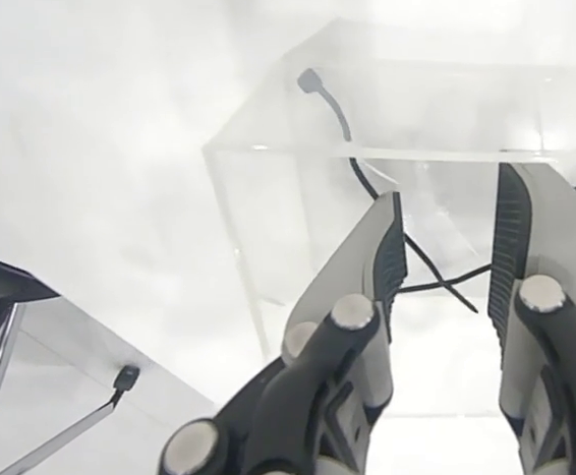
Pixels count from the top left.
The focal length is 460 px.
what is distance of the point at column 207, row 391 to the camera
Maybe 25.3 cm.
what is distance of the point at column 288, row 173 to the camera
Maybe 15.1 cm.
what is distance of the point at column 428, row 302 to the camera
Maybe 17.7 cm.
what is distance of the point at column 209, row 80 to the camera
Maybe 13.7 cm.
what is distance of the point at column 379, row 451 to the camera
Maybe 27.0 cm.
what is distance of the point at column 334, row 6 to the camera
Maybe 11.2 cm.
